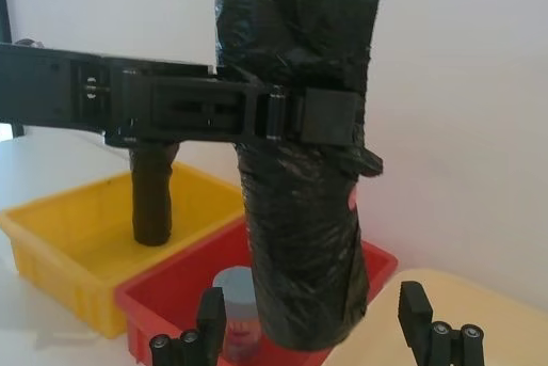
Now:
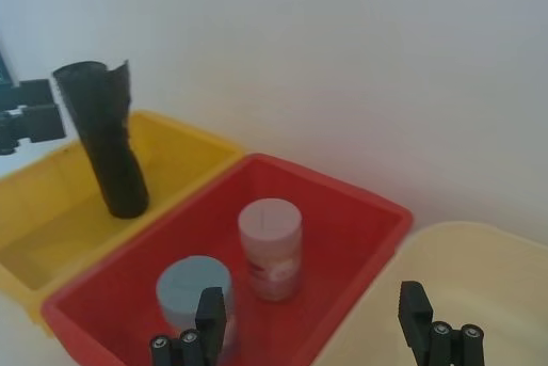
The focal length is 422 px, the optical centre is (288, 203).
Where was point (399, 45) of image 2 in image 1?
[421, 145]
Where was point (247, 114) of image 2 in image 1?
hidden
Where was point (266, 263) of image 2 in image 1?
hidden
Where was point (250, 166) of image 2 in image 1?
hidden
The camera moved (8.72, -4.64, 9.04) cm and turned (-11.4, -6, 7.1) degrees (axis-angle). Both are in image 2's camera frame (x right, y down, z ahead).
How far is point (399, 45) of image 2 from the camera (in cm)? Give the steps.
Match in image 1: (421, 145)
Lens distortion: small
With the camera's turn undone = (421, 145) rotated by (11.4, 6, -7.1) degrees = (466, 31)
Shift in x = 466 - 399 = 67 px
Pixels from centre = 466 - 288 = 178 px
Depth = (focal length * move right - pixels from centre * move ahead) / shift = (422 * 8.72 - 178 * 9.04) / 67 = (3679.84 - 1609.12) / 67 = 2070.72 / 67 = 30.9 cm
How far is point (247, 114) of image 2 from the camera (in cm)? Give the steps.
Match in image 1: hidden, so can't triangulate
Depth by eye ≈ 44.8 cm
